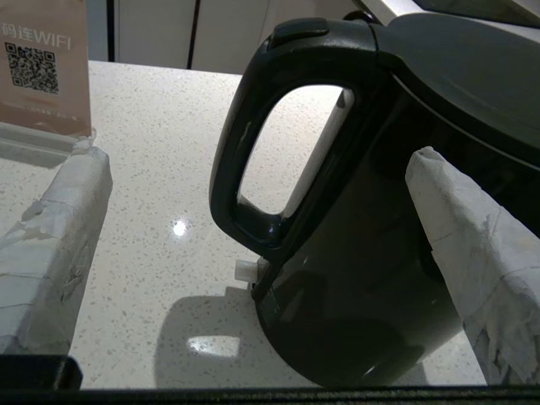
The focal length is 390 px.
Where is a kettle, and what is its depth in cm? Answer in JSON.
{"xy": [457, 88], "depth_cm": 15.4}
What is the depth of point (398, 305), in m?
0.20
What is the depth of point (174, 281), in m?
0.32
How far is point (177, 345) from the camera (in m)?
0.28
